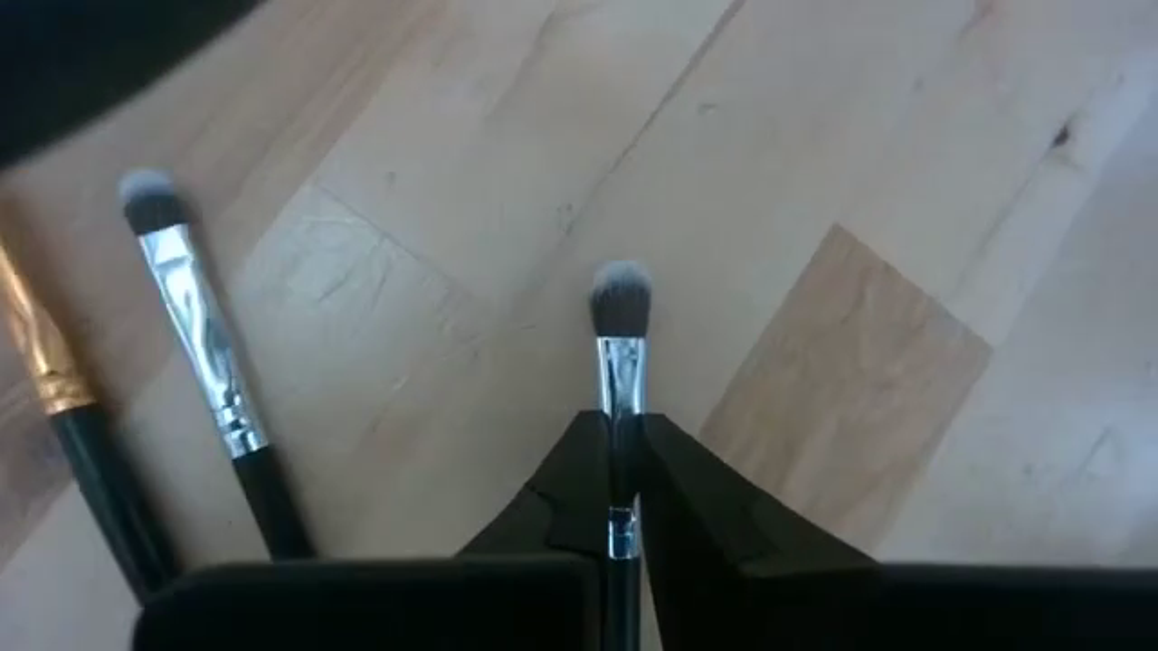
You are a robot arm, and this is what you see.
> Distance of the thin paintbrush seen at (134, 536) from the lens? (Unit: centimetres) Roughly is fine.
9 cm
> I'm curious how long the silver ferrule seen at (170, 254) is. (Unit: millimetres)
38 mm
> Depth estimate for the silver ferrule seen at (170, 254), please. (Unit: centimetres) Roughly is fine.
9 cm
